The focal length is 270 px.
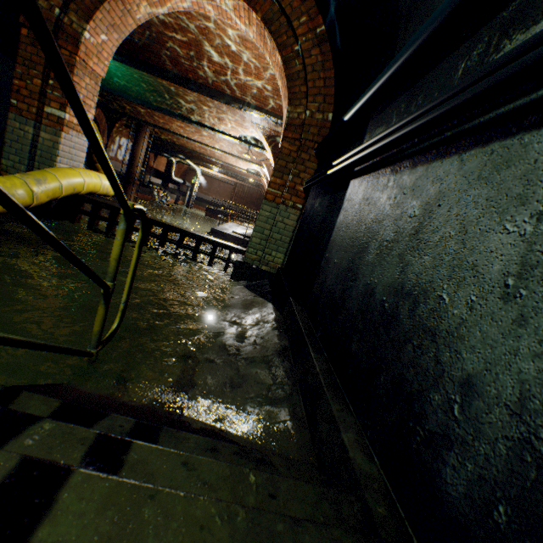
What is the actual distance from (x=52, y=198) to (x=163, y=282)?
1.91 metres

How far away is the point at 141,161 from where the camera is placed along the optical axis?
20453 mm

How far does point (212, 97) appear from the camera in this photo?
8.99 meters

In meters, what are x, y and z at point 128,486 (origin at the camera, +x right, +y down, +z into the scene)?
(-0.28, 0.42, 0.54)

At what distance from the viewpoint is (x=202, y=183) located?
4694 cm

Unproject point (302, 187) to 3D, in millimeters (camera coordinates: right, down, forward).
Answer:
(490, -1336, 4297)

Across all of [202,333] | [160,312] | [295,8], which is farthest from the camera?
[295,8]

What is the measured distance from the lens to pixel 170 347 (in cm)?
223

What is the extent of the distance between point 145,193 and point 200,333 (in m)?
28.9

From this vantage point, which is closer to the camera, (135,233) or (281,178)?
(281,178)

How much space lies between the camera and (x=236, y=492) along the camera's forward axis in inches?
30.3

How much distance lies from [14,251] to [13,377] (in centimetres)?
210

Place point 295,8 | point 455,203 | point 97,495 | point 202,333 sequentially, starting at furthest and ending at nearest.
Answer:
point 295,8, point 202,333, point 455,203, point 97,495

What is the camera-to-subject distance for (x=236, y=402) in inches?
63.7

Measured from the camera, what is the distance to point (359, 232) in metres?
1.85

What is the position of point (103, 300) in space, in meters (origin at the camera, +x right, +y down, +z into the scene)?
(-1.02, 0.18, 1.66)

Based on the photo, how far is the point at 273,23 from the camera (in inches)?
155

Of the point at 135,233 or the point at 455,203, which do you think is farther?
the point at 135,233

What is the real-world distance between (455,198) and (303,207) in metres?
3.52

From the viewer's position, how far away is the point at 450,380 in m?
0.80

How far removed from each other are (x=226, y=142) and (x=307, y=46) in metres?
14.2

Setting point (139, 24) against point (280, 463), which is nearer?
point (280, 463)

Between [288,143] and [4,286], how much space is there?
394cm
